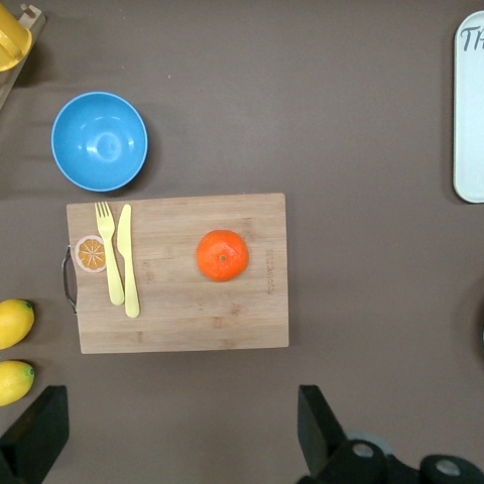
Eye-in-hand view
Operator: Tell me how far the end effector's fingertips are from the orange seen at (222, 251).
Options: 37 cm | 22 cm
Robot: 37 cm
